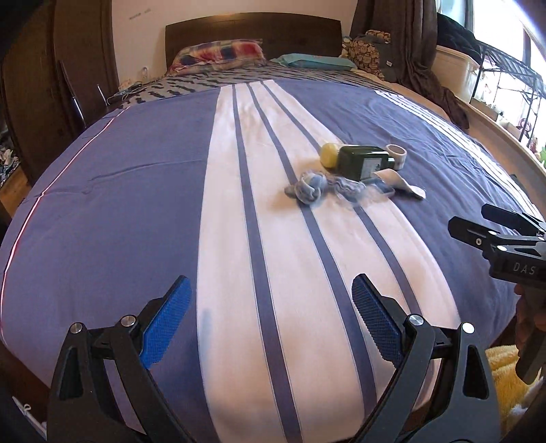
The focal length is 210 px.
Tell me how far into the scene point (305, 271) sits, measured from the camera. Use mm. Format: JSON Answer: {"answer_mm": 151}
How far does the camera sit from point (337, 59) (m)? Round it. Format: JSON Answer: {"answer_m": 1.16}
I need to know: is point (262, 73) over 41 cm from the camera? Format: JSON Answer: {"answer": true}
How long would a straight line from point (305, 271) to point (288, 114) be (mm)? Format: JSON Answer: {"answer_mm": 345}
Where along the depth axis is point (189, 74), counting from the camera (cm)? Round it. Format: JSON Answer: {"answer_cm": 104}
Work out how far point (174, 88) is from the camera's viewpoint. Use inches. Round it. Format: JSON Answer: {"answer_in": 31}
